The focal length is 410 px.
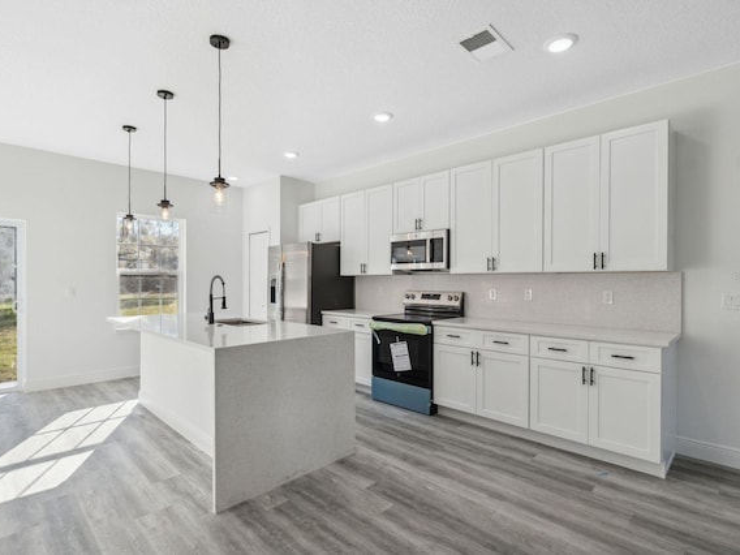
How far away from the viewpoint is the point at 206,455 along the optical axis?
303cm

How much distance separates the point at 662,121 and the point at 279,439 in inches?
132

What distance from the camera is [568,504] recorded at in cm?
239

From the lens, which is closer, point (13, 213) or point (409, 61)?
point (409, 61)

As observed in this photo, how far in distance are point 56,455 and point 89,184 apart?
337cm

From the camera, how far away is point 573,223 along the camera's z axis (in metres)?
3.31

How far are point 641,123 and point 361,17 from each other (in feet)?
7.66

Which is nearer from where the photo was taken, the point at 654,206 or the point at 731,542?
the point at 731,542

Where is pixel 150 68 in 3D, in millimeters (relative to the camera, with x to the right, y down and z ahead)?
(-1531, -1457, 2858)

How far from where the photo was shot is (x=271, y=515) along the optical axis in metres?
2.29

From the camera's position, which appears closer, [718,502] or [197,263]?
[718,502]

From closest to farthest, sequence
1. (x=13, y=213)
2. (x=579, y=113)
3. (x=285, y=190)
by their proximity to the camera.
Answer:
(x=579, y=113) → (x=13, y=213) → (x=285, y=190)

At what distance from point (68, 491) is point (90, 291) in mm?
3201

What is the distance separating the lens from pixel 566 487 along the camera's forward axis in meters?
2.59

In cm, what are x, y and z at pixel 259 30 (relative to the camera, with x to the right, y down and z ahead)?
(-66, -147, 245)

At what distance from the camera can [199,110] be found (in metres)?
3.55

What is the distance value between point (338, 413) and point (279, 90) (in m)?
2.51

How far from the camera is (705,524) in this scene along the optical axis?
2.21 meters

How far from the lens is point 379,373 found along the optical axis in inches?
169

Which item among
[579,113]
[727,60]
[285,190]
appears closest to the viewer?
[727,60]

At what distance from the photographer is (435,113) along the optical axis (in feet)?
12.1

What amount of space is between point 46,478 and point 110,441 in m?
0.62

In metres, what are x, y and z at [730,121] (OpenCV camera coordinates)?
(2.50, -1.08, 2.88)
